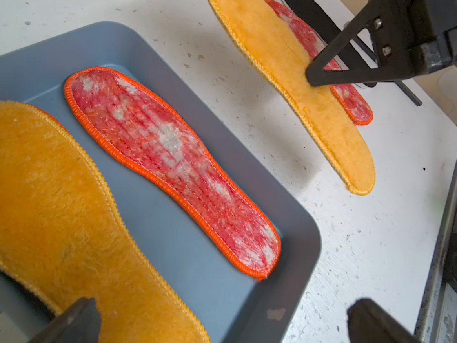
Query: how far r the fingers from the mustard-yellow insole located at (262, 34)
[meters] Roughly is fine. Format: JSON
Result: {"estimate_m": 0.21}
